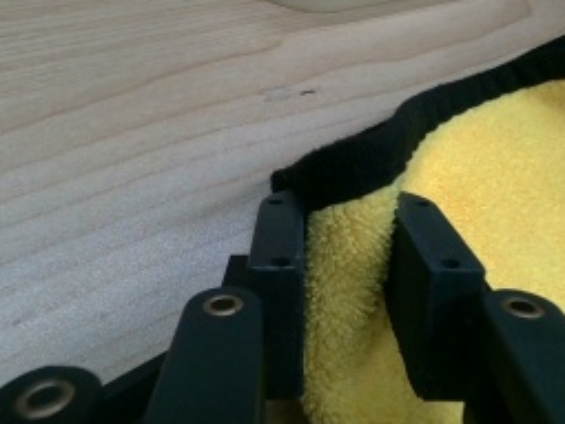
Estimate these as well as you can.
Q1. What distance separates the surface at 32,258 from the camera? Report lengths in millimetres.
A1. roughly 100 mm

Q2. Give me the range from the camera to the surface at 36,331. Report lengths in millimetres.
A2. roughly 93 mm

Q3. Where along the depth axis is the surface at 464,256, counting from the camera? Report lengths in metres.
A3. roughly 0.076 m

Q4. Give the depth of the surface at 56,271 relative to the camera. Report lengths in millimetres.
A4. roughly 100 mm

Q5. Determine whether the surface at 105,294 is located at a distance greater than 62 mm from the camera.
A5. yes

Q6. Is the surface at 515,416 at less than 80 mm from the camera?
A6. yes

